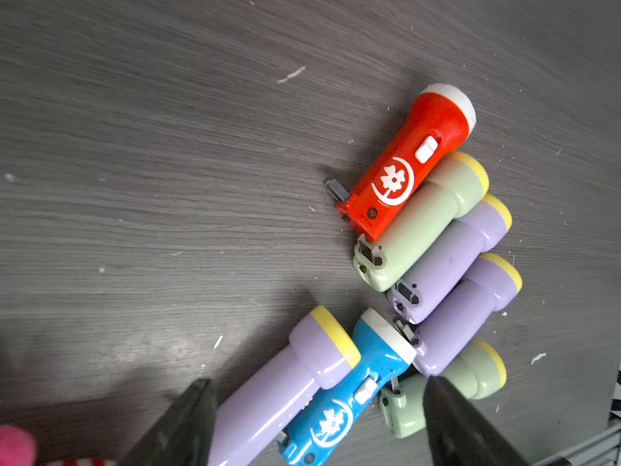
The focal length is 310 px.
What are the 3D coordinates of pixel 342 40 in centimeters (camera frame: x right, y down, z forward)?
(2.3, -12.9, 21.4)

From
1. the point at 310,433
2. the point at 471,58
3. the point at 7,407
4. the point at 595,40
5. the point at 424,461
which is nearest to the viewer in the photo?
the point at 7,407

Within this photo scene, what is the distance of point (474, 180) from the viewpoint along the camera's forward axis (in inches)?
9.27

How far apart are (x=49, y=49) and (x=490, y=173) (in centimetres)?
34.9

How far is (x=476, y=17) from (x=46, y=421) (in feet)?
1.359

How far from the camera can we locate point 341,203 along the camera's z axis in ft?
0.712

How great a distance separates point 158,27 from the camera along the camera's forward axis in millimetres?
165

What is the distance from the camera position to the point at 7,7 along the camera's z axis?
0.456ft

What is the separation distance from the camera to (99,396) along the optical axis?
0.181 meters

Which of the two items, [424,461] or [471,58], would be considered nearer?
[471,58]

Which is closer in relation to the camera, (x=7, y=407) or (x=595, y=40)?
(x=7, y=407)

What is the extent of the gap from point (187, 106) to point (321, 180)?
0.324 feet

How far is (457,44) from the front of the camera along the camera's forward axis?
26.3 centimetres

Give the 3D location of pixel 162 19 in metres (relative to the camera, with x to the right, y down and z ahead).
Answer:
(-0.081, -0.110, 0.165)

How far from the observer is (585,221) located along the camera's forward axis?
407 mm

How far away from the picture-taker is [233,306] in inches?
8.18

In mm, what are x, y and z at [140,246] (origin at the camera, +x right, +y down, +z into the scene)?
(-98, 7, 178)

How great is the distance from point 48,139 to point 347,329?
22.4cm

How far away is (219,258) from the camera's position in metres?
0.199

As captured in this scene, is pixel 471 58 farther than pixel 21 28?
Yes

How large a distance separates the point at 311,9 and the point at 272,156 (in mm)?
95

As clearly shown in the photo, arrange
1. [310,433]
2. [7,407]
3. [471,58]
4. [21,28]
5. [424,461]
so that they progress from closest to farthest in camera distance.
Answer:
[21,28]
[7,407]
[310,433]
[471,58]
[424,461]

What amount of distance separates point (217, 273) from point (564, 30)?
435mm
